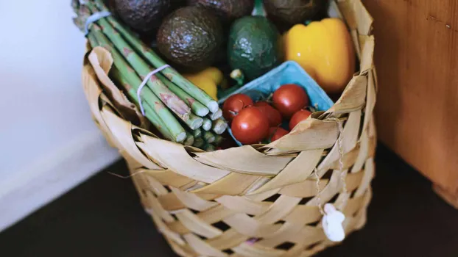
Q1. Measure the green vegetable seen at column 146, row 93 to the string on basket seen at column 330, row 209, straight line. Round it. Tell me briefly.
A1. roughly 24 centimetres

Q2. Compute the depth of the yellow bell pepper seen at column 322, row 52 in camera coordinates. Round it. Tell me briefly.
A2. Estimated at 84 centimetres.

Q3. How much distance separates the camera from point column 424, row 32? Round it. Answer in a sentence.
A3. Point column 424, row 32 sits about 80 centimetres away.

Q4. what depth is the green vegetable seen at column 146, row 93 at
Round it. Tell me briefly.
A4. 80 centimetres, roughly.

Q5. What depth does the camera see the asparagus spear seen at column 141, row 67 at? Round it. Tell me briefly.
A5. 82 centimetres or so.

